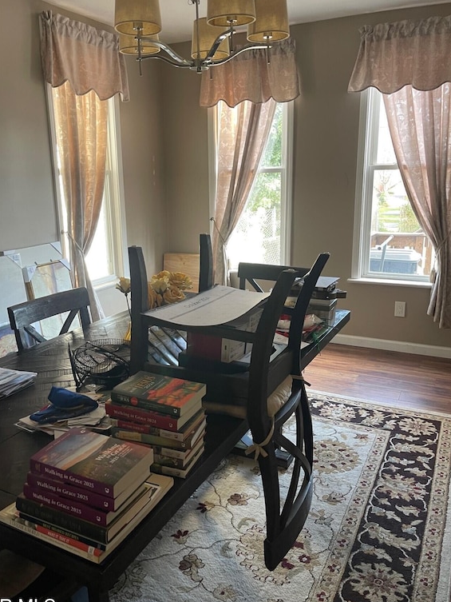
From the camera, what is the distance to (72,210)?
342cm

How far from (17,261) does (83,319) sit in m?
0.91

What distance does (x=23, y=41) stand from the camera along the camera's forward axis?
2966 mm

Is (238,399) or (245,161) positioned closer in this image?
(238,399)

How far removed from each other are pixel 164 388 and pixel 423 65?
323cm

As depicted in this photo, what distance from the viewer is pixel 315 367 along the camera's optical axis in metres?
3.67

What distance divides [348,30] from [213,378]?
332cm

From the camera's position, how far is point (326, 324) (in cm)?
204

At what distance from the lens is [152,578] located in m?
1.70

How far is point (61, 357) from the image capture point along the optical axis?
1842mm

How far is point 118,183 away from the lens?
394 centimetres

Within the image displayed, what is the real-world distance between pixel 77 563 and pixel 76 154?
9.88ft

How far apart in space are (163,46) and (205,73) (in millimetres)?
2308

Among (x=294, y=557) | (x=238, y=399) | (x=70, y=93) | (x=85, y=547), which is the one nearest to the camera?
(x=85, y=547)

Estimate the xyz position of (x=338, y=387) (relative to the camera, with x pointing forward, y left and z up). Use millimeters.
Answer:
(3297, -760, -583)

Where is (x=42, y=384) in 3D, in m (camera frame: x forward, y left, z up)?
(1.60, 0.61, -0.28)

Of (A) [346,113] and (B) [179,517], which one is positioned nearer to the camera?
(B) [179,517]

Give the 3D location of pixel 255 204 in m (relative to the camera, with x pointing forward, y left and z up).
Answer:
(4.21, -0.26, 0.84)

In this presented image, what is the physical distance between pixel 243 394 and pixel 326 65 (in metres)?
3.26

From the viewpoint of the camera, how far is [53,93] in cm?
322

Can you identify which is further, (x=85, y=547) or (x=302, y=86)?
(x=302, y=86)

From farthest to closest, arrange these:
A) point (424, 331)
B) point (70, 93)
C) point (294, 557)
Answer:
point (424, 331)
point (70, 93)
point (294, 557)

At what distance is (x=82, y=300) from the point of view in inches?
95.1
